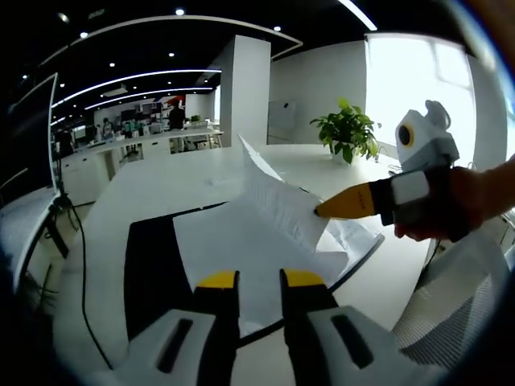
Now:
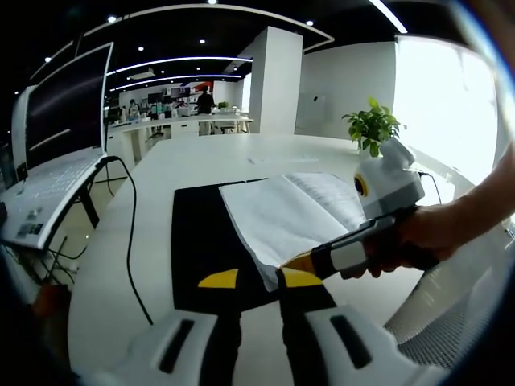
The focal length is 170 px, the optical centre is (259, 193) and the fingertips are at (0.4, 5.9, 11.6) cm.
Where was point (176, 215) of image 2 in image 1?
[130, 252]
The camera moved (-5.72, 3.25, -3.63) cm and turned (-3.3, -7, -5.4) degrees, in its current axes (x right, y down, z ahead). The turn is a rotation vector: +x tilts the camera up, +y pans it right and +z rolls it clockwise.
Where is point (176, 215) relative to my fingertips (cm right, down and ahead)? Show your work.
In image 1: (130, 252)
Lens distortion: too large to triangulate
Depth by eye ≈ 30.6 cm
Right of the camera ≈ -16.5 cm
Down from the camera ≈ 4.4 cm
From the fingertips = (right, down, depth) − fingertips = (-16.5, 4.4, 30.6) − (0.4, 5.9, 11.6) = (-16.9, -1.5, 19.0) cm
Would closing now pinch that exact spot? no
